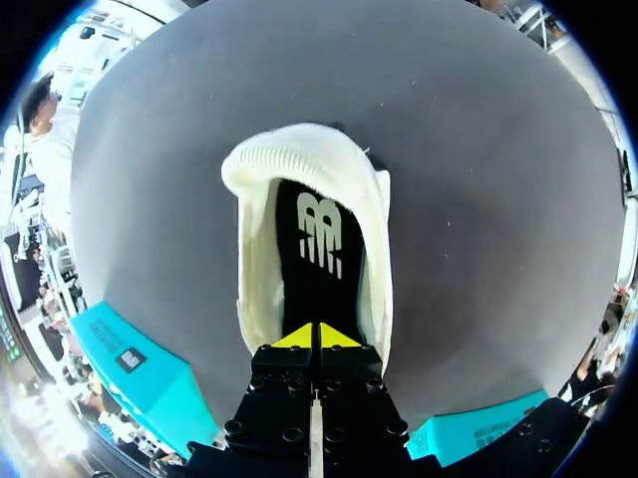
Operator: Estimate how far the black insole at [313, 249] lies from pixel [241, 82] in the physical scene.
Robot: About 18.8 centimetres
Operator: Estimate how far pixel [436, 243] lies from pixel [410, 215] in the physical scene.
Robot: About 3.5 centimetres
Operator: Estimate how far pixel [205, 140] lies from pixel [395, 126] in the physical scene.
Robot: About 18.5 centimetres
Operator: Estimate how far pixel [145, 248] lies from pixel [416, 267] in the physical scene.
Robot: About 34.3 centimetres
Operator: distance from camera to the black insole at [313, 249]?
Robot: About 13.7 centimetres
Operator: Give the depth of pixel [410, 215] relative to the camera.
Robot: About 16.3 centimetres
